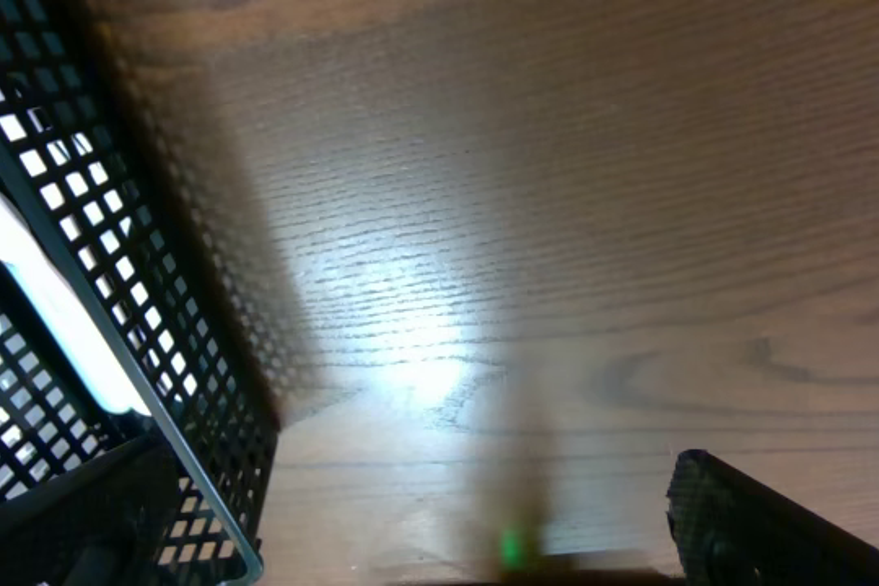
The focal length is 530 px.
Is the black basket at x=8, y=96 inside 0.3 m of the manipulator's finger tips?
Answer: Yes.
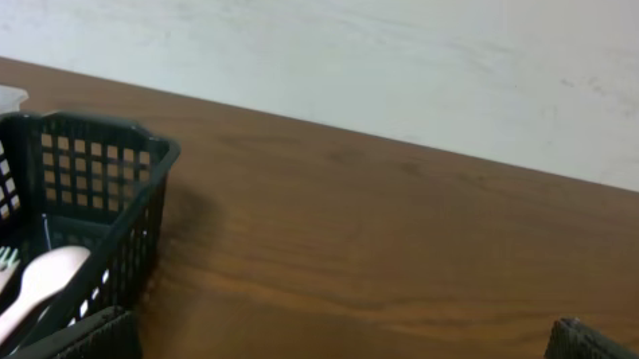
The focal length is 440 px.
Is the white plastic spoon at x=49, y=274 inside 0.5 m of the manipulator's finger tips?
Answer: Yes.
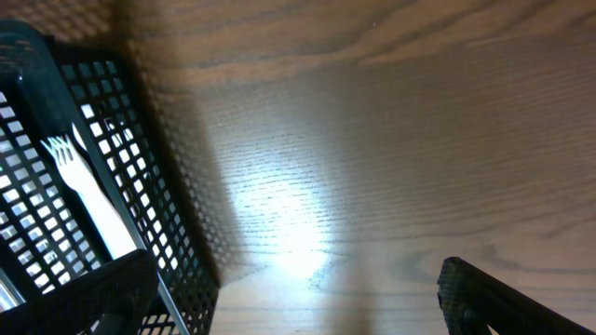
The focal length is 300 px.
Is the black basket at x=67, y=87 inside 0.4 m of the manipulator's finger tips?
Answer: Yes.
